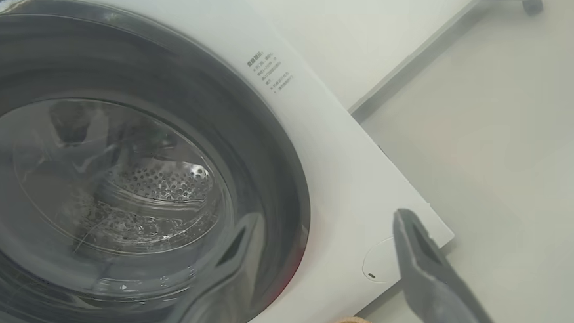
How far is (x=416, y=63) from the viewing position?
1007 mm

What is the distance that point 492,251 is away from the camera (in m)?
0.476

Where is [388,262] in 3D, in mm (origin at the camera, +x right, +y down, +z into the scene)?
(185, 185, 563)

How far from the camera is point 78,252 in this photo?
0.469 meters

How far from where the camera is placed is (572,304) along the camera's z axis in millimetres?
348

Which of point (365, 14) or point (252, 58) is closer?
point (252, 58)

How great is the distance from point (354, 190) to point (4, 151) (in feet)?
1.383

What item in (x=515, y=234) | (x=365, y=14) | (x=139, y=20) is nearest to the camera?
(x=139, y=20)

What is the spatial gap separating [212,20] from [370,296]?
53.5 centimetres

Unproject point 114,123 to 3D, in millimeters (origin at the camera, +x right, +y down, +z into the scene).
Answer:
(-209, -45, 423)

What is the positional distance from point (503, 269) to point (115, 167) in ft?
1.899

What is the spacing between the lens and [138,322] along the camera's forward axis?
0.479 m

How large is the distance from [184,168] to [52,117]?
0.155 meters

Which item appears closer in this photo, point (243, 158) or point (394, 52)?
point (243, 158)

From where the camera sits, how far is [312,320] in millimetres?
617

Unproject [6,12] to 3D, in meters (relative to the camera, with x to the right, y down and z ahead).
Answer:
(-0.237, -0.126, 0.302)

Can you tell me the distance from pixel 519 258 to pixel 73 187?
63.3 centimetres

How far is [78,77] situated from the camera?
34.1cm

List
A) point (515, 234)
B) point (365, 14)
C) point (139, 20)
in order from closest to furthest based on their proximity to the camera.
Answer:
point (139, 20)
point (515, 234)
point (365, 14)

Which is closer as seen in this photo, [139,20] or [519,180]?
[139,20]

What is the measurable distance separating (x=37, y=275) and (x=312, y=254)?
379 millimetres

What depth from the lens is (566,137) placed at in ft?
1.487

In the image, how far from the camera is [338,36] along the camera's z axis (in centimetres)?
93.6
